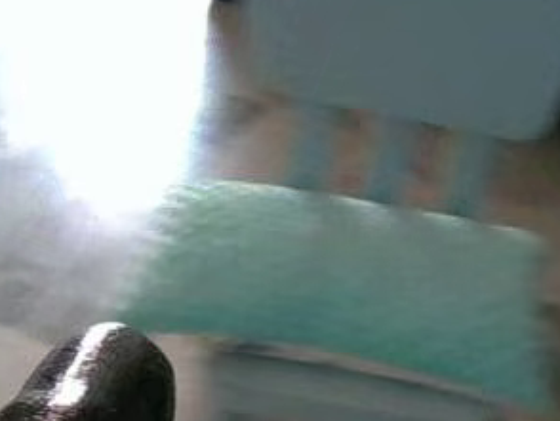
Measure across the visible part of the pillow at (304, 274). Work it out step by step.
Actual size: about 39.6 cm
Opposite edges: (154, 244), (537, 322)
Size in pixels = sqrt((537 - 154)^2 + (322 - 244)^2) = 391 px
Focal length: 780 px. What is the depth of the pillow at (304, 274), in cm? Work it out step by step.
Distance = focal length * actual size / size in pixels = 780 * 39.6 / 391 = 79.0 cm
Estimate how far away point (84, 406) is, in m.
0.079
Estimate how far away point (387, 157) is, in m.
0.871
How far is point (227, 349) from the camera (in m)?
0.766
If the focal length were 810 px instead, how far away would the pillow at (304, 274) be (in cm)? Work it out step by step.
Distance = focal length * actual size / size in pixels = 810 * 39.6 / 391 = 82.0 cm
